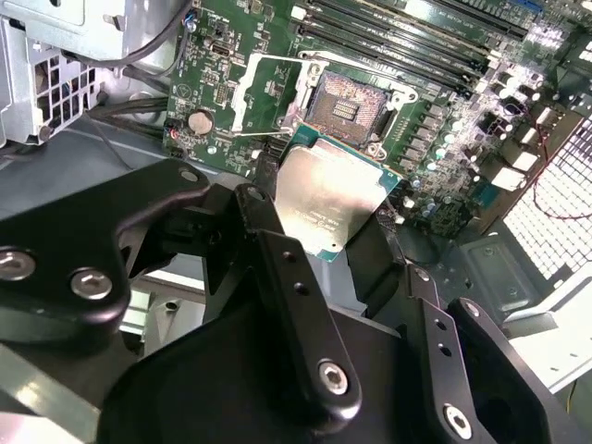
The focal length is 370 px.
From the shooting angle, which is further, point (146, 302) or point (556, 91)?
point (146, 302)

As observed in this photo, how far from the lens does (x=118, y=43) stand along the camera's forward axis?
0.207 meters

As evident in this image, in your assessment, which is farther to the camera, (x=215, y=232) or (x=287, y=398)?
(x=215, y=232)

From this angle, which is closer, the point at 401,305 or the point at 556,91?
the point at 401,305

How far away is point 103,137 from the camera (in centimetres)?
31.3

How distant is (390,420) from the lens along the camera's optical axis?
70 mm

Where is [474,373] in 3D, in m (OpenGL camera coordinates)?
(0.051, -0.044, -0.103)

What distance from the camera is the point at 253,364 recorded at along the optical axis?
67mm

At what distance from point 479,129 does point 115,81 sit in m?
0.319

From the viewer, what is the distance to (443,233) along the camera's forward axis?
378 mm

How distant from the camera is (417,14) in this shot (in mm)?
262

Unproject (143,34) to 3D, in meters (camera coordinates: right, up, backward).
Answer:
(-0.121, 0.149, -0.291)

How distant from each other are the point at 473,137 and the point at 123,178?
12.16 inches

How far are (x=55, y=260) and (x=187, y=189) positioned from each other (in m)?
0.041

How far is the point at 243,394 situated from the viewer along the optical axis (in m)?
0.061

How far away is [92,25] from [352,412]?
0.766ft

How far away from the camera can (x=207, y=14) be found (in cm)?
26.9
